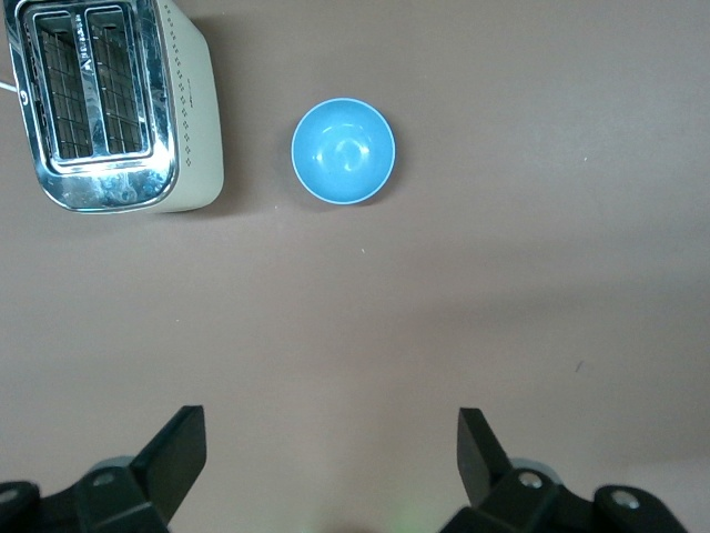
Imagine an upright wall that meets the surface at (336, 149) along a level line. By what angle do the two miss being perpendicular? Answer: Around 3 degrees.
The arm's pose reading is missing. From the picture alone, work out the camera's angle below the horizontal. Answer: Around 82 degrees.
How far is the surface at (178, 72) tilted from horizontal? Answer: Around 87 degrees.
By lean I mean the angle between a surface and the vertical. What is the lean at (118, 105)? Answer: Around 30 degrees.
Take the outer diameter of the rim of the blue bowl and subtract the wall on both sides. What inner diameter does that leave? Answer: Around 4.9 inches.
